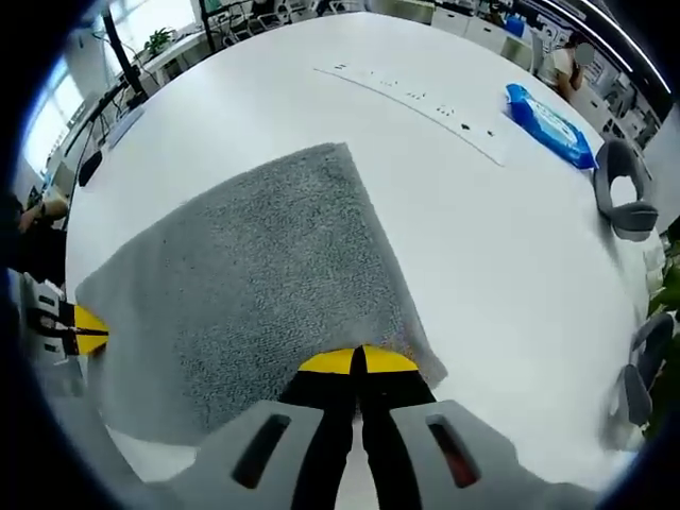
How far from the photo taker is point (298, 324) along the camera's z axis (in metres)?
0.114

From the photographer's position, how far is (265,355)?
10.7cm

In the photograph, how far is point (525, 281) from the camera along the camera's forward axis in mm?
138

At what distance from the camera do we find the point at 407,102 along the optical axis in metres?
0.215

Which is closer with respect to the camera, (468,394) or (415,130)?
(468,394)

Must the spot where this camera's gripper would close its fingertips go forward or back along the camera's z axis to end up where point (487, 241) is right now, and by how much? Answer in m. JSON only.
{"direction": "forward", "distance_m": 0.023}

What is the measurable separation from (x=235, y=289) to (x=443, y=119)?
25.3 cm

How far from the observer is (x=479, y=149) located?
189 mm

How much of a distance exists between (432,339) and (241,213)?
0.491 feet

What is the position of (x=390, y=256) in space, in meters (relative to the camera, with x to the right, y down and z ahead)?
(0.023, 0.005, 0.132)

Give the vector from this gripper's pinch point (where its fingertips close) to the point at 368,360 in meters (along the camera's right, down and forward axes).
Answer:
(-0.004, -0.006, -0.038)

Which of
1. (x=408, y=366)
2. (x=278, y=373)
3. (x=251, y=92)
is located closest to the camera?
(x=408, y=366)

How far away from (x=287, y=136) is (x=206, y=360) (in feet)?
0.649

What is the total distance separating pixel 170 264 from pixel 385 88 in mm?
291

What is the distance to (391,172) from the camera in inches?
6.78

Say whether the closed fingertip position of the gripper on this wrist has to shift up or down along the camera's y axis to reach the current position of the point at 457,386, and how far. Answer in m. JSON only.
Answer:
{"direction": "down", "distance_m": 0.034}

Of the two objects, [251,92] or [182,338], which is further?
[251,92]

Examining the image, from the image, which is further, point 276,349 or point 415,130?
point 415,130

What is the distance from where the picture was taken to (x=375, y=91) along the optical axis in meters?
0.222

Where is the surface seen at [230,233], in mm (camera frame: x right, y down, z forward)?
(-80, -10, 133)

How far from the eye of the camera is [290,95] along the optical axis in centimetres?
22.2

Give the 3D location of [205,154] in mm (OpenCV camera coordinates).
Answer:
(-155, -100, 187)

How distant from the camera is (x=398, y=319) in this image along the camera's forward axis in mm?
116

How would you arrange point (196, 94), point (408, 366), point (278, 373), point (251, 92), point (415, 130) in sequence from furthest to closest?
point (196, 94), point (251, 92), point (415, 130), point (278, 373), point (408, 366)

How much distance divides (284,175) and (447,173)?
13.3cm

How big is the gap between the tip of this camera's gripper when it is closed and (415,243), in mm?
70
